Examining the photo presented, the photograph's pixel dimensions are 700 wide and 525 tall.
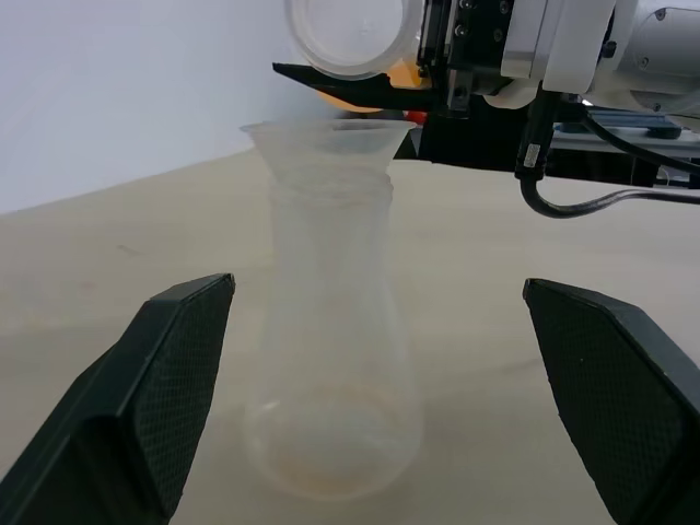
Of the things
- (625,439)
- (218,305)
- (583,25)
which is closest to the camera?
(625,439)

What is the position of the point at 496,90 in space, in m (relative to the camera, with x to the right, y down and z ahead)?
(0.065, -0.077, 0.190)

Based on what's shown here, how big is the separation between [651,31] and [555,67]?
0.060 meters

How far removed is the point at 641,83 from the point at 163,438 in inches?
9.19

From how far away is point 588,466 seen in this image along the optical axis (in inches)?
2.91

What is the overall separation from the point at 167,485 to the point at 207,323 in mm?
29

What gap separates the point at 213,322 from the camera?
88mm

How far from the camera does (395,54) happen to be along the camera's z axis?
176 millimetres

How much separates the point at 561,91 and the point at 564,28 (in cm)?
2.2

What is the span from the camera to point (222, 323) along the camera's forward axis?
95 mm

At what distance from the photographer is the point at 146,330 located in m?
0.067

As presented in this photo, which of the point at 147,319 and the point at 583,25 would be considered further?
the point at 583,25

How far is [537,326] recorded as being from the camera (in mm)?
97

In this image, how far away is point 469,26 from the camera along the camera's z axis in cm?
17.0

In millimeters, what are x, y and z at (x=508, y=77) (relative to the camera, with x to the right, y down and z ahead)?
(65, -78, 178)

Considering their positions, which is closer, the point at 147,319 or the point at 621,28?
the point at 147,319

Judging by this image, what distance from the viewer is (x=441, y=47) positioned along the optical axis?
182mm

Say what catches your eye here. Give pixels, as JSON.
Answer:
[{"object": "bottle", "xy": [335, 360]}, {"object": "funnel", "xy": [328, 141]}]
